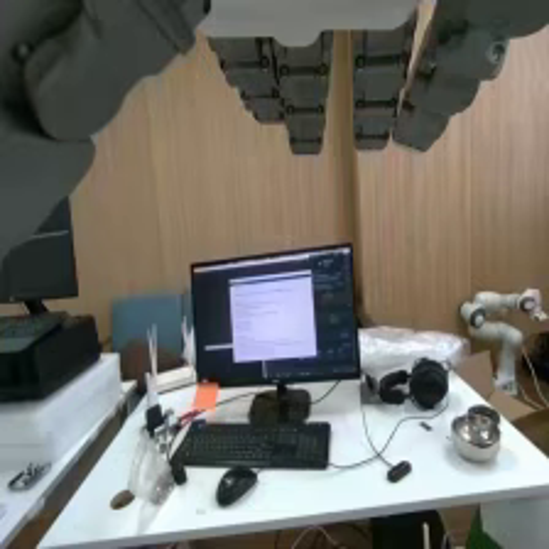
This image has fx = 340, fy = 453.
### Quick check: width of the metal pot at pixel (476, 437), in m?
around 0.106 m

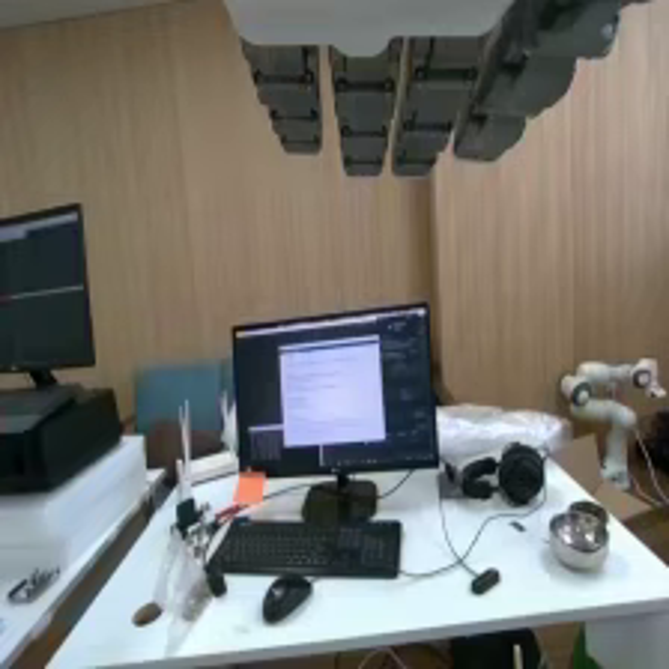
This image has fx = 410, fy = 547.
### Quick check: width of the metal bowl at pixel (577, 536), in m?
around 0.103 m

